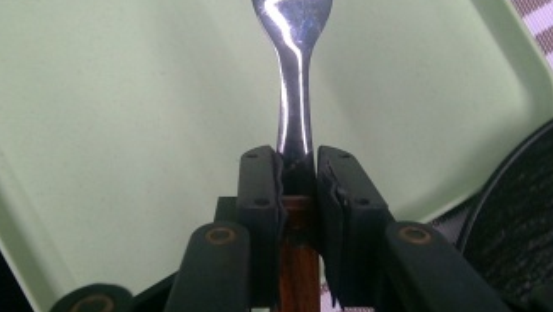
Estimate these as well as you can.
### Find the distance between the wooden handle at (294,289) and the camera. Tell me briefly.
Depth: 9 centimetres.

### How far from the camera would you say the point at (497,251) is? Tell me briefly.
Close to 17 centimetres.

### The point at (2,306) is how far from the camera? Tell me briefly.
18 centimetres from the camera.

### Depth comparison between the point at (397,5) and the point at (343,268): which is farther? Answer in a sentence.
That would be the point at (397,5).

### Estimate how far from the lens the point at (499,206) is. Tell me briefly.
About 17 centimetres.

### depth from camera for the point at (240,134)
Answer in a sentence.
It's roughly 19 centimetres from the lens.

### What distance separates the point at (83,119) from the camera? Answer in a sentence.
I'd estimate 18 centimetres.

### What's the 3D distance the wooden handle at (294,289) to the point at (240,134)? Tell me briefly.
Estimated: 11 centimetres.

